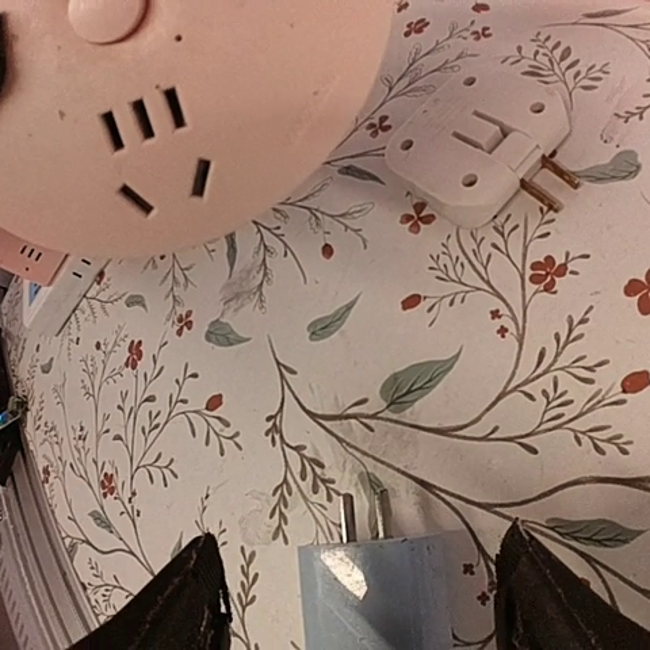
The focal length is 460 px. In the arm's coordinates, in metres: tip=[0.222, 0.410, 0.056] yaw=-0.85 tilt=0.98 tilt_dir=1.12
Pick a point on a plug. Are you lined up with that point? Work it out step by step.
Plug: at (392, 596)
Where the gripper would land if lowered vertically: (403, 551)
Error right in the image ≈ -0.003 m
Error up in the image ≈ -0.013 m
Image right, in the arm's axes = (cos(yaw), sin(yaw)) = (cos(-0.85), sin(-0.85)) = (0.660, -0.751)
Image up, in the arm's axes = (-sin(yaw), cos(yaw)) = (0.751, 0.660)
Move = error right × image right + error up × image up = -0.003 × (0.660, -0.751) + (-0.013) × (0.751, 0.660) = (-0.012, -0.006) m
New position = tip + move = (0.222, 0.410) + (-0.012, -0.006) = (0.210, 0.404) m
Length of the move = √((-0.012)² + (-0.006)²) = 0.013 m
Lined up (within 0.02 m)? 0.013 < 0.02, so yes
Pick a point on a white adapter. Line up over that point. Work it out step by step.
White adapter: at (473, 144)
Where the gripper would land if lowered vertically: (403, 551)
Error right in the image ≈ 0.034 m
Error up in the image ≈ 0.133 m
Image right, in the arm's axes = (cos(yaw), sin(yaw)) = (cos(-0.85), sin(-0.85)) = (0.660, -0.751)
Image up, in the arm's axes = (-sin(yaw), cos(yaw)) = (0.751, 0.660)
Move = error right × image right + error up × image up = 0.034 × (0.660, -0.751) + 0.133 × (0.751, 0.660) = (0.122, 0.062) m
New position = tip + move = (0.222, 0.410) + (0.122, 0.062) = (0.344, 0.472) m
Length of the move = √(0.122² + 0.062²) = 0.137 m
Lined up already (within 0.02 m)? 0.137 ≥ 0.02, so no
